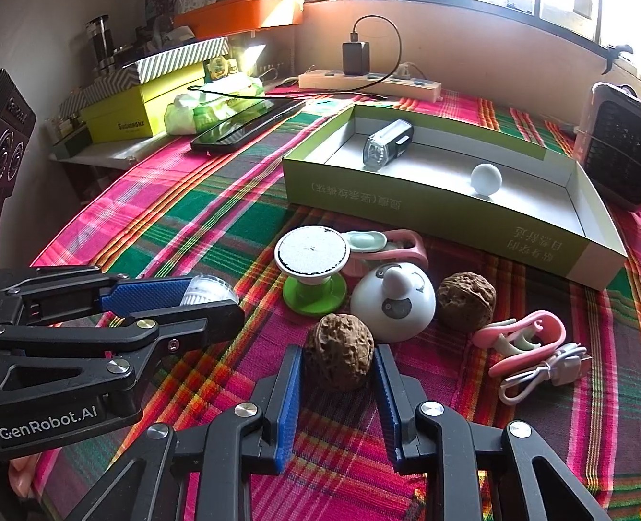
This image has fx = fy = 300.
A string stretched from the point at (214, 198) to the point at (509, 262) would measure 22.4 cm.
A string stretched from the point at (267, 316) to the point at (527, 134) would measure 44.1 cm.
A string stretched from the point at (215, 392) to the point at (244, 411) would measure 5.3 cm.
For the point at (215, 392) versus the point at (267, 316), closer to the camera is the point at (215, 392).
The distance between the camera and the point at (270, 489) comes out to 8.8 cm.
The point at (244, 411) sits 7.5 cm from the camera.
